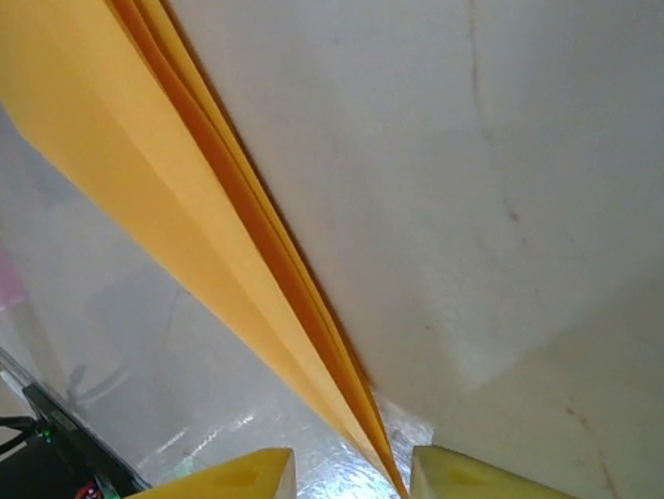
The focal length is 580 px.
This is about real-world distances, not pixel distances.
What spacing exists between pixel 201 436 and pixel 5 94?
112 mm

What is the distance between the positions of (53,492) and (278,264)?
39.4 cm

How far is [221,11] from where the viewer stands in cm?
7.5

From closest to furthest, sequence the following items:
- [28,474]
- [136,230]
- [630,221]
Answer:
[630,221] → [136,230] → [28,474]

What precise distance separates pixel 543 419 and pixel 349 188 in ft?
0.119

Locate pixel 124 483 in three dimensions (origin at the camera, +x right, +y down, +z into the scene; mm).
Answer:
(-129, 145, 358)

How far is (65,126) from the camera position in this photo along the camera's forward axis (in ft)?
0.436

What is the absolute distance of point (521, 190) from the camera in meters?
0.055

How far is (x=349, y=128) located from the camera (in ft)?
0.223

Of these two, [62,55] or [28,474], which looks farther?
[28,474]

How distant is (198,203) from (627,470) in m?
0.073

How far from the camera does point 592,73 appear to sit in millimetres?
45

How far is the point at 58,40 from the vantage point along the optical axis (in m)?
0.112

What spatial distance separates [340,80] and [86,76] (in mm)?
66

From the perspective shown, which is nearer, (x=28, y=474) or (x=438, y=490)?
(x=438, y=490)

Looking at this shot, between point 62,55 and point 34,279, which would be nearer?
point 62,55

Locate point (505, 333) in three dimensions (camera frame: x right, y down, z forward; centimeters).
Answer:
(2.0, 1.0, 6.6)

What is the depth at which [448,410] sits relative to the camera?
0.081 m

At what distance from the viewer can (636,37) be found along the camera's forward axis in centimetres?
4.2

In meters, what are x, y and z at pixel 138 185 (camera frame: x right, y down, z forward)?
(-0.039, -0.013, 0.118)

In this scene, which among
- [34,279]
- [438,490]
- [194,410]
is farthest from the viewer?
[34,279]

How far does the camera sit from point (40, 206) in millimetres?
189

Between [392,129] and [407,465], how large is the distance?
0.060 m
